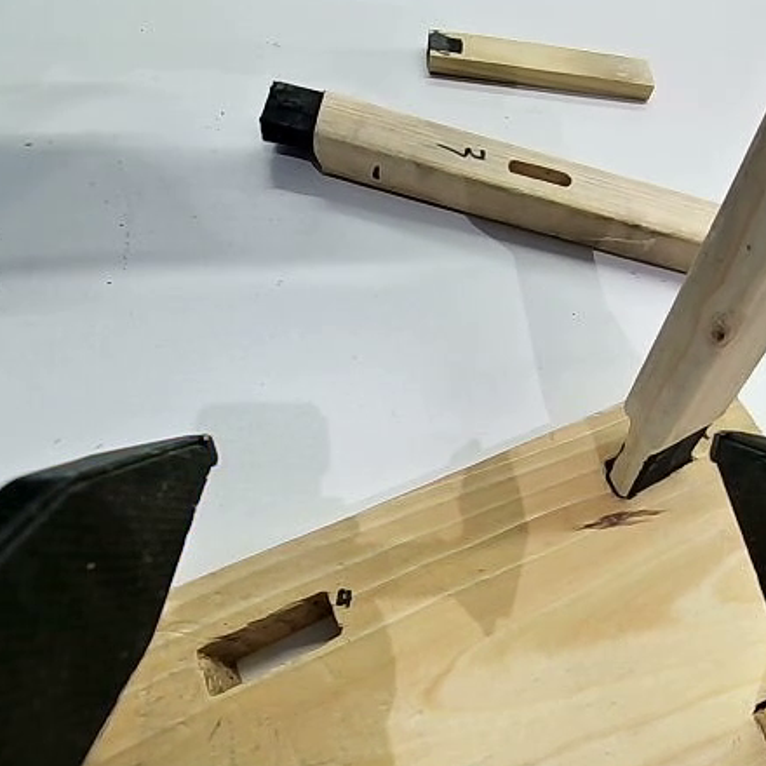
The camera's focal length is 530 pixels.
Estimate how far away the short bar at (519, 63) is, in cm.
31.4
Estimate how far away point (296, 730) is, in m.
0.139
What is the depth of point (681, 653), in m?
0.164
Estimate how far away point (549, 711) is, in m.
0.152
